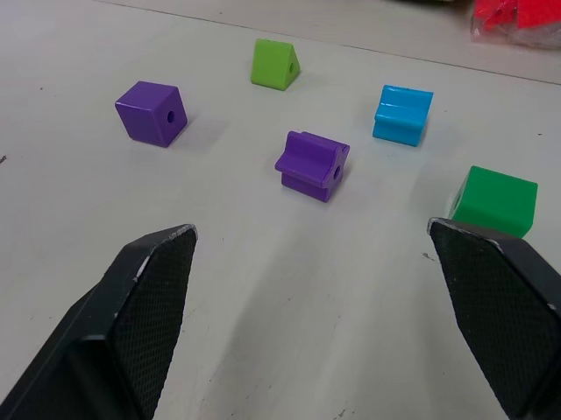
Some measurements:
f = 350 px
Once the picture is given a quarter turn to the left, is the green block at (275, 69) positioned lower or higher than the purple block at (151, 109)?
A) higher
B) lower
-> A)
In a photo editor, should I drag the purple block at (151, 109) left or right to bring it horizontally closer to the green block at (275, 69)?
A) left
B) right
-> B)
